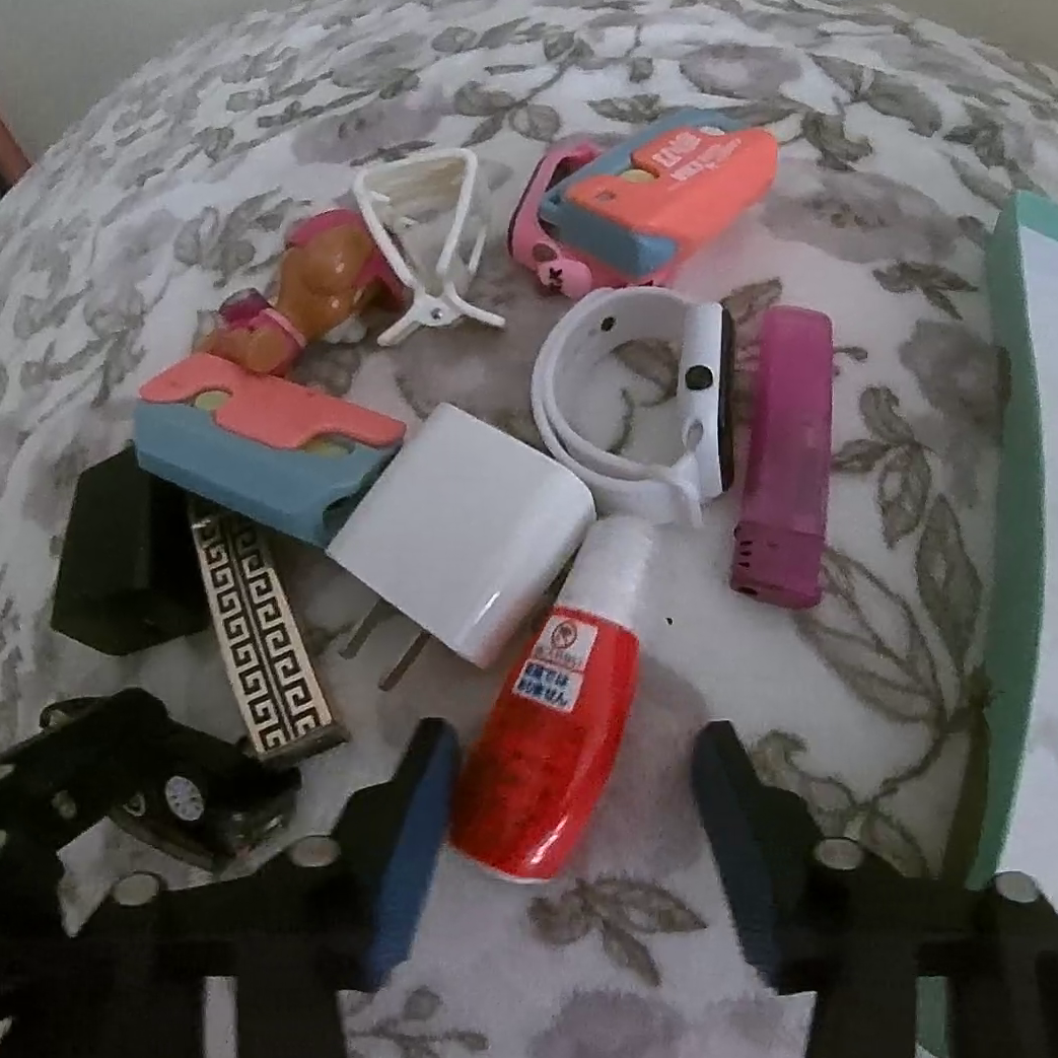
Input: What's the camera depth reading for the white charger at (470,520)?
Output: The estimated depth of the white charger at (470,520) from the camera is 12.4 cm.
Input: Tell me how far into the scene the red glue bottle at (538,768) sits, measured from the camera.
Output: Looking through the camera, the red glue bottle at (538,768) is about 11.2 cm away.
Input: Ignore everything else; how wide is the red glue bottle at (538,768)?
Output: Edge to edge, the red glue bottle at (538,768) spans 2.4 cm.
Input: How wide is the white charger at (470,520) where the fingers would close on it?
Output: Edge to edge, the white charger at (470,520) spans 4.4 cm.
Input: distance from the red glue bottle at (538,768) to the white charger at (470,520)?
Output: The estimated distance from the white charger at (470,520) to the red glue bottle at (538,768) is 5.0 cm.
